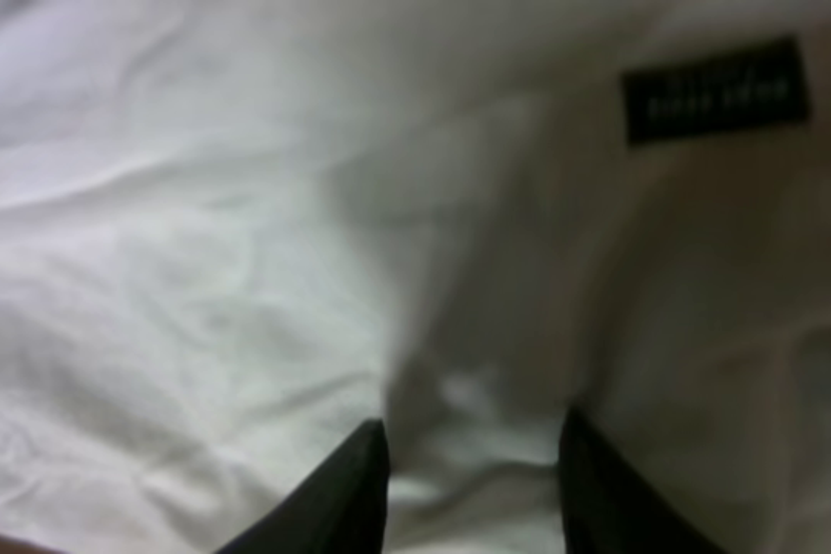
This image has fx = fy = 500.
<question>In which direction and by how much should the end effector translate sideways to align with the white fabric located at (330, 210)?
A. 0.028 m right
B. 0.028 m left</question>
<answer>B</answer>
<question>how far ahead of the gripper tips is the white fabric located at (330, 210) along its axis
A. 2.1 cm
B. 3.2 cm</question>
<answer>A</answer>
